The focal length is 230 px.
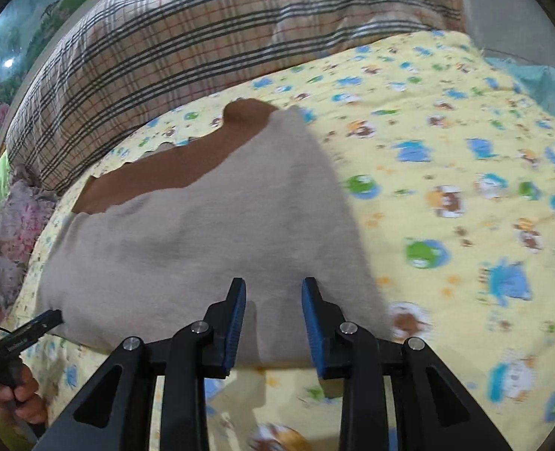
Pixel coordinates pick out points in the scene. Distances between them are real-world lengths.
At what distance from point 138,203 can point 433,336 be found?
0.932 feet

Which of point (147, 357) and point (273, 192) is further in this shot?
point (273, 192)

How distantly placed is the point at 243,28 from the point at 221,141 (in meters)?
0.253

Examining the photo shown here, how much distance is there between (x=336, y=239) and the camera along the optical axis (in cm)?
13.2

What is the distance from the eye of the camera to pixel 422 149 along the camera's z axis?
0.165 meters

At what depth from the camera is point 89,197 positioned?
0.961 feet

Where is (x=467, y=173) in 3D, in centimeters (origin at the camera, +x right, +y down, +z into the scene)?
(15.2, -4.1, 13.4)

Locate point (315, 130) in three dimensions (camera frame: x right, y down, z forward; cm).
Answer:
(4.1, -10.2, 23.0)

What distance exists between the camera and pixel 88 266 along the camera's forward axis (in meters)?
0.187

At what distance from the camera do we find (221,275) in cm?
14.3

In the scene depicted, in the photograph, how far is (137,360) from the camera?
5.6 centimetres

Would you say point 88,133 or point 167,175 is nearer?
point 167,175

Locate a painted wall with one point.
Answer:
[9, 42]

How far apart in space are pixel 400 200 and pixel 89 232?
348 mm

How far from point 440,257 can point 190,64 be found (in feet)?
1.553

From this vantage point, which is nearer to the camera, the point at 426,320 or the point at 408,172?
the point at 426,320

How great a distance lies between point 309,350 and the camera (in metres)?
0.103

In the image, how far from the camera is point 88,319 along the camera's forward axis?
5.55 inches
